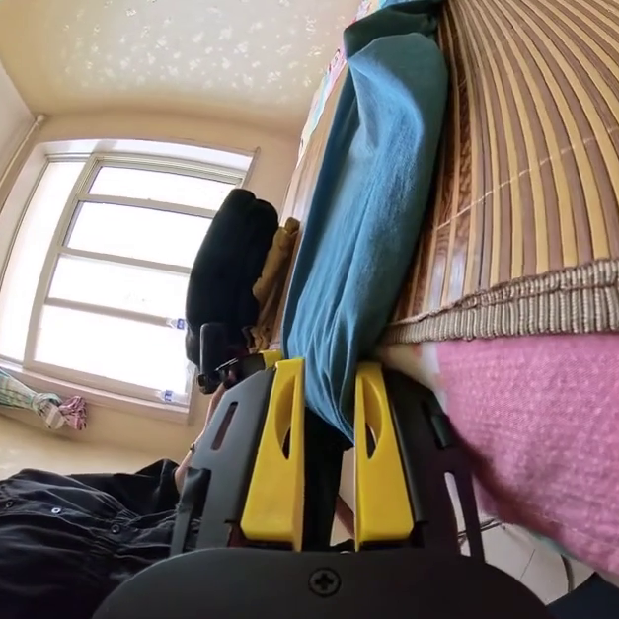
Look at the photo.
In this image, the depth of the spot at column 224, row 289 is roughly 0.6 metres.
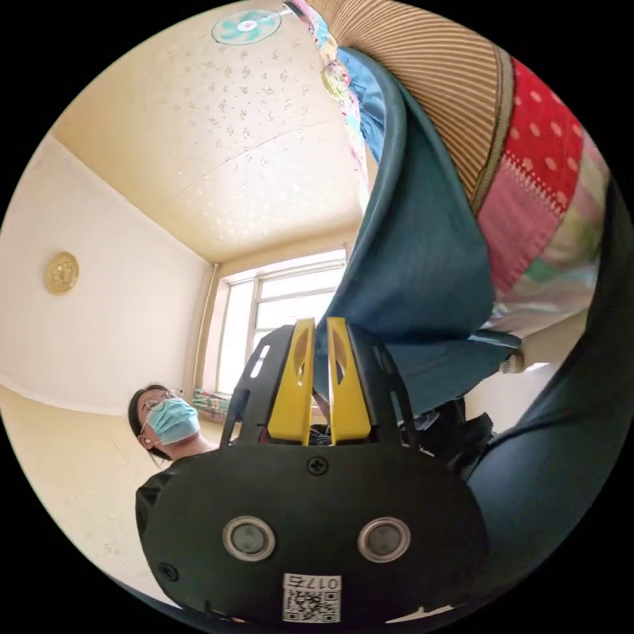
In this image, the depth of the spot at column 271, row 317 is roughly 2.5 metres.
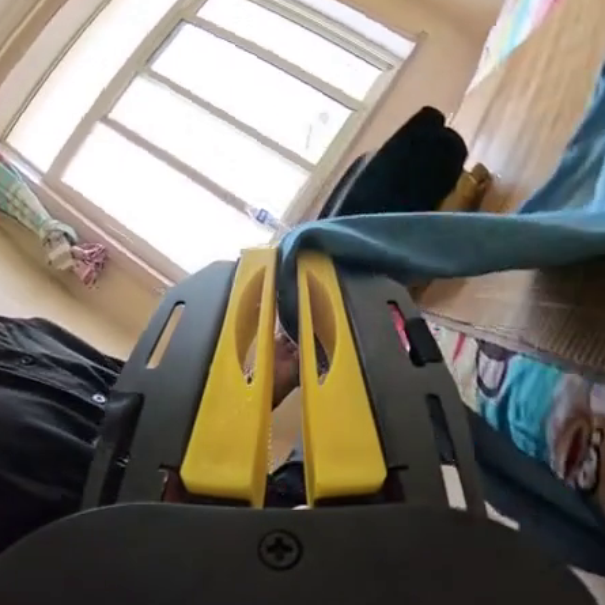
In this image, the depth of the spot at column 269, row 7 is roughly 1.9 metres.
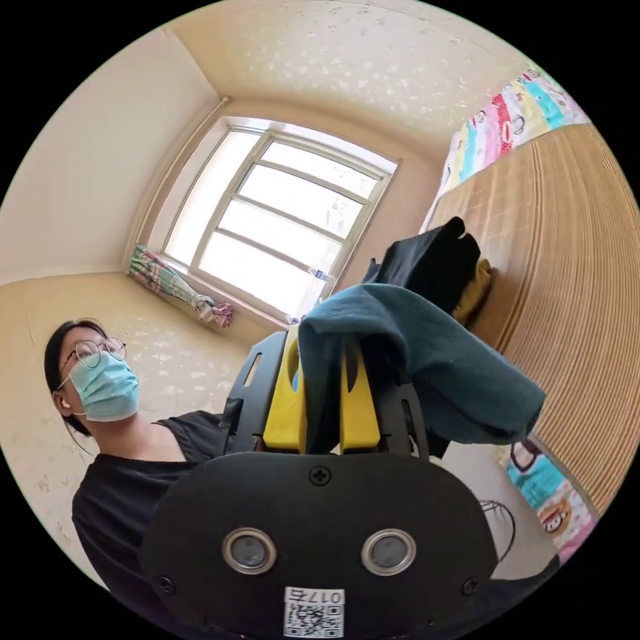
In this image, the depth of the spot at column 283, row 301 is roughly 1.8 metres.
